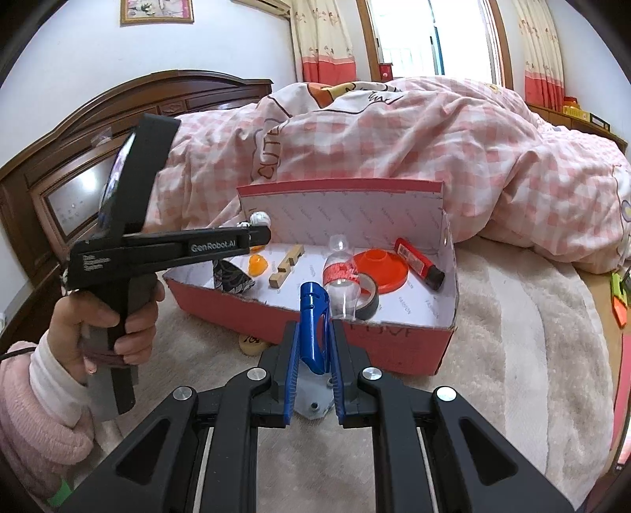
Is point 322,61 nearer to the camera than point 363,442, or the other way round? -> point 363,442
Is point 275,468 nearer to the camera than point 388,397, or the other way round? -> point 388,397
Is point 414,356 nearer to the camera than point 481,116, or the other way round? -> point 414,356
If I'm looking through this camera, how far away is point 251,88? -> 1.465 m
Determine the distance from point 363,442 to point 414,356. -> 0.070 m
